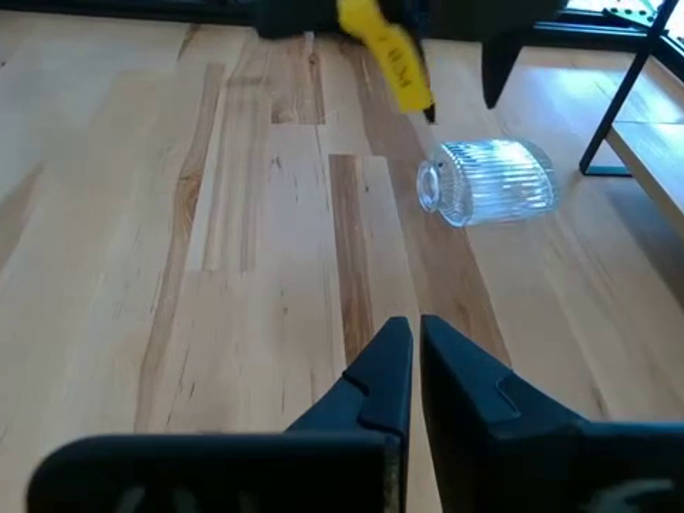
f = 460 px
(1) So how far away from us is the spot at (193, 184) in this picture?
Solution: 31.9 centimeters
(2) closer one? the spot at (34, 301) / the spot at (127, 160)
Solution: the spot at (34, 301)
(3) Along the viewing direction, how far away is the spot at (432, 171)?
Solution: 31.4 centimeters
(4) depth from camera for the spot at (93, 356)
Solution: 23.0 centimeters
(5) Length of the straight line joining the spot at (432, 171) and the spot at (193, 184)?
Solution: 16.2 centimeters
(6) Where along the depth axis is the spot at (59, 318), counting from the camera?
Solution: 24.4 centimeters
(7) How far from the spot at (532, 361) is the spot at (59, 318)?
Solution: 24.7 centimeters
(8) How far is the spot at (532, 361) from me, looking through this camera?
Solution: 24.3 centimeters
